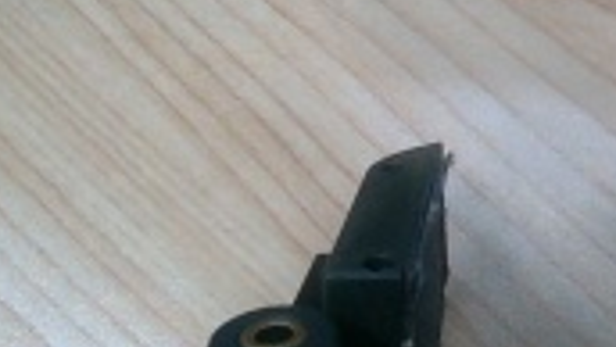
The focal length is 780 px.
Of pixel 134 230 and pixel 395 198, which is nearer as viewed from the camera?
pixel 395 198

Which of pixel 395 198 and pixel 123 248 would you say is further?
pixel 123 248

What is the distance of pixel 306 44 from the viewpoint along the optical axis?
0.139 meters

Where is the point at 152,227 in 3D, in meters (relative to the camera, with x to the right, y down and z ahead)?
(-0.023, 0.008, 0.128)

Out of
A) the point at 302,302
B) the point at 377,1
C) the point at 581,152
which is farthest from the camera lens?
the point at 377,1

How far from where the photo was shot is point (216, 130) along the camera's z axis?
134 millimetres

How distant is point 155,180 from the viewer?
0.433 feet

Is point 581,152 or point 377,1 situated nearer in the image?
point 581,152

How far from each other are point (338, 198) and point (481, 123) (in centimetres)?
2.6

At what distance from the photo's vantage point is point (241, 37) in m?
0.143

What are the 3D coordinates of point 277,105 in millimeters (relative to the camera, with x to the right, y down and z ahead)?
(-4, -11, 134)

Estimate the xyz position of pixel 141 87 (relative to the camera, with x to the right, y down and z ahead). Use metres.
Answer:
(-0.027, -0.015, 0.142)

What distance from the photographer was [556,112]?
0.396 feet

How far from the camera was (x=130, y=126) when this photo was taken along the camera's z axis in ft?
0.454

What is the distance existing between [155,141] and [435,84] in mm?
47

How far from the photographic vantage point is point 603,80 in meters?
0.122

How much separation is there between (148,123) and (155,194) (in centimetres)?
1.4

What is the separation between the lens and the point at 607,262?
107mm

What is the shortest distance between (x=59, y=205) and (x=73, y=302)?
1.7 centimetres

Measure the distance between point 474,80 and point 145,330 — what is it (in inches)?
2.50

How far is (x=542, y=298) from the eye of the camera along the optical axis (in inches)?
4.19

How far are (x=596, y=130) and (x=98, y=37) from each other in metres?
0.089

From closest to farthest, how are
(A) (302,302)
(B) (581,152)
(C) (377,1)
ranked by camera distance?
(A) (302,302), (B) (581,152), (C) (377,1)
